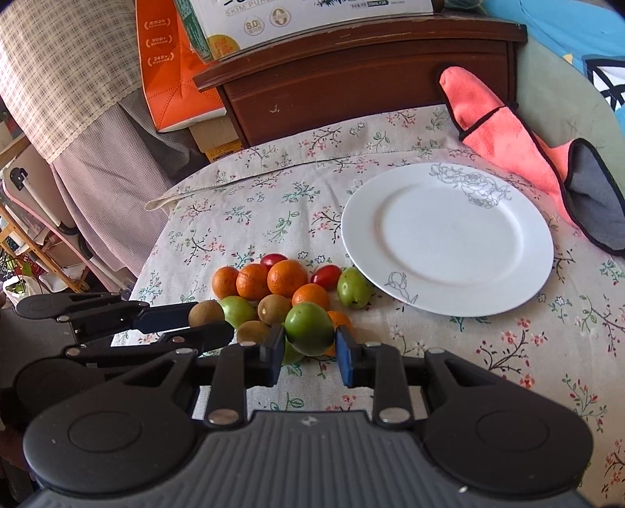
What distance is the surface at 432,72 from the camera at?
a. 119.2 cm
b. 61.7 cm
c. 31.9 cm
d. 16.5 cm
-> c. 31.9 cm
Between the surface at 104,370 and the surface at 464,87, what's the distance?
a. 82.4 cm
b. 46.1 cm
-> b. 46.1 cm
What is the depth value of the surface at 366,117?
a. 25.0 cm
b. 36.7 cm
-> b. 36.7 cm
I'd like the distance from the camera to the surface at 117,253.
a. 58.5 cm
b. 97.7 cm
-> a. 58.5 cm
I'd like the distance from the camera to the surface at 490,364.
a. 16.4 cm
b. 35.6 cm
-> a. 16.4 cm
